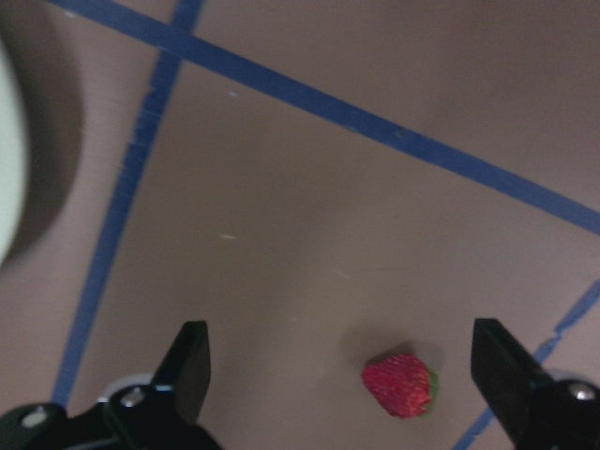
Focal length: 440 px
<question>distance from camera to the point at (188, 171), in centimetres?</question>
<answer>Depth: 19.3 centimetres.</answer>
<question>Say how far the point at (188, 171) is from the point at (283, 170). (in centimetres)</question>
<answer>I'd say 4.2 centimetres.</answer>
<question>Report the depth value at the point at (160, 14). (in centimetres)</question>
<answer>Somewhere near 16.7 centimetres.</answer>
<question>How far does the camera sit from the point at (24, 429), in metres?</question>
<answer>Roughly 0.087 metres.</answer>
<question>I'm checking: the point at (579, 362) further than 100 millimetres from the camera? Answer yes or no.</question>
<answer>yes</answer>
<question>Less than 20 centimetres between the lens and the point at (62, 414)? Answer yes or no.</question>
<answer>yes</answer>
